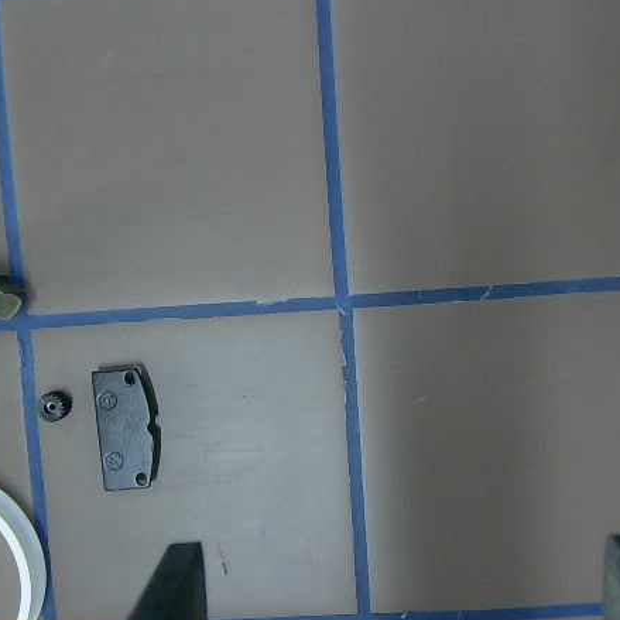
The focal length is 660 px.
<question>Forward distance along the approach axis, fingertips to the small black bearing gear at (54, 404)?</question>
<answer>Estimated 314mm.</answer>
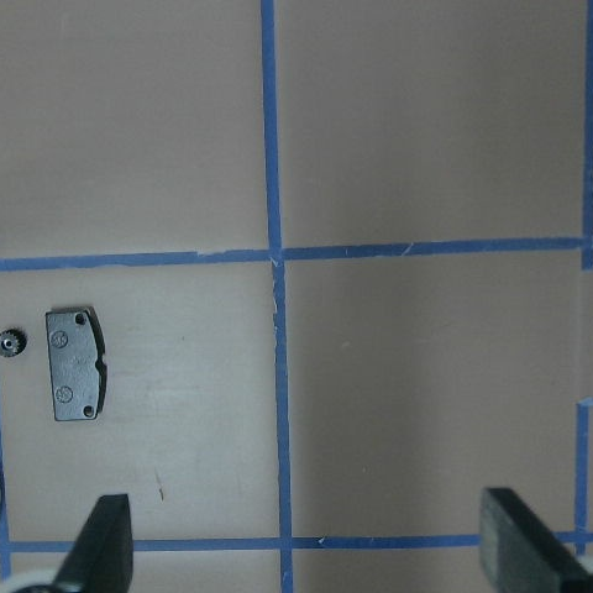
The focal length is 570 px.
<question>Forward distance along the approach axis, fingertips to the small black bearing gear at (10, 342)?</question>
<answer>Estimated 304mm.</answer>
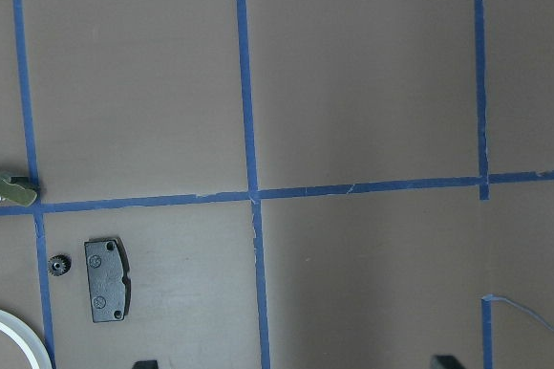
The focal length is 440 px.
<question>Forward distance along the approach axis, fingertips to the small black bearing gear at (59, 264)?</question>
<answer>Estimated 315mm.</answer>
